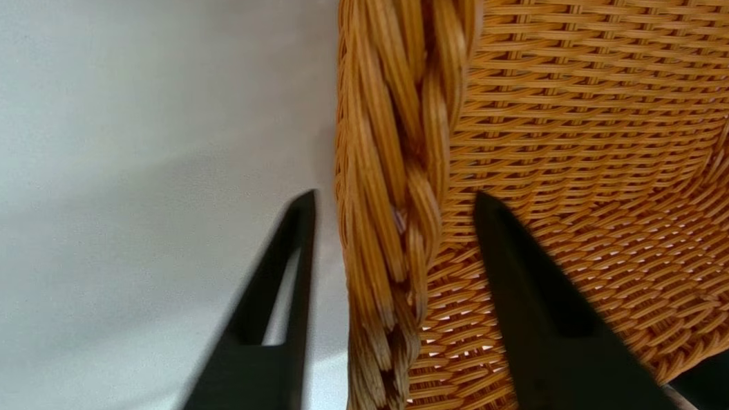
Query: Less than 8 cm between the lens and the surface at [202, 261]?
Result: Nope.
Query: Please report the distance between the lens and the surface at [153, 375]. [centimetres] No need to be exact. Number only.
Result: 18
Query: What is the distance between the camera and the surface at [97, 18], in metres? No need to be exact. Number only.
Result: 0.11
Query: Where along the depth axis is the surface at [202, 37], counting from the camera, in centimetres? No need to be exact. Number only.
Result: 13
